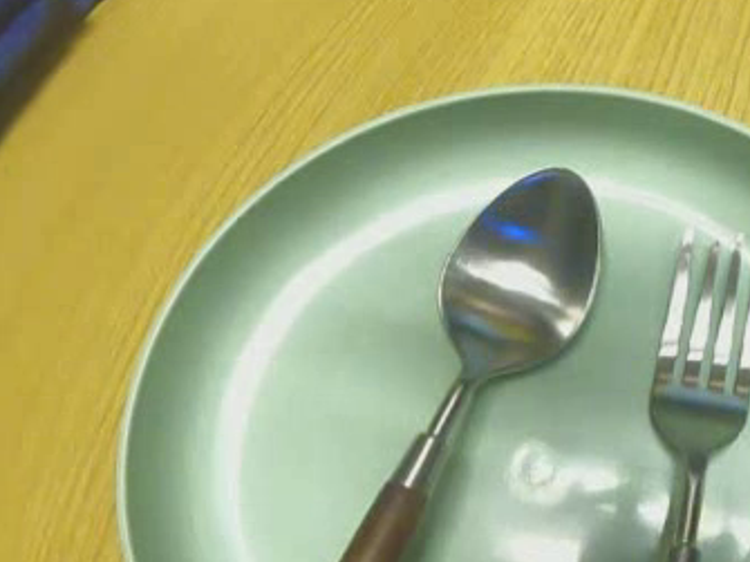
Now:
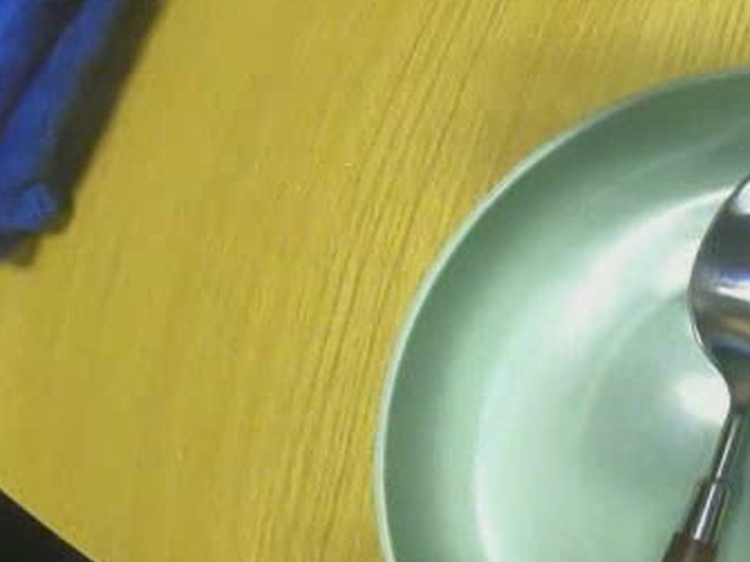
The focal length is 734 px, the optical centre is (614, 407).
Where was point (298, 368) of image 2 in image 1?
[99, 385]
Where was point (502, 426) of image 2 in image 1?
[267, 441]
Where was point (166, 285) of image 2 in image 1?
[4, 301]
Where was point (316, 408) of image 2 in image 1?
[107, 425]
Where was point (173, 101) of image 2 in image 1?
[54, 135]
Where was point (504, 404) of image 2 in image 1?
[273, 420]
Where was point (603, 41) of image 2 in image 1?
hidden
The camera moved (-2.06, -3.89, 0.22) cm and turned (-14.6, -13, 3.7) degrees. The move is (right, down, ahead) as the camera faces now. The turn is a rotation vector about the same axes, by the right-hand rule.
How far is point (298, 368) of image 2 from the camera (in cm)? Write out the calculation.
Match in image 1: (99, 385)
Lens distortion: too large to triangulate
Depth ~ 22.3 cm
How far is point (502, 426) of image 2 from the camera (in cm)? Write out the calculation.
Match in image 1: (267, 441)
Lens distortion: too large to triangulate
Depth ~ 19.1 cm
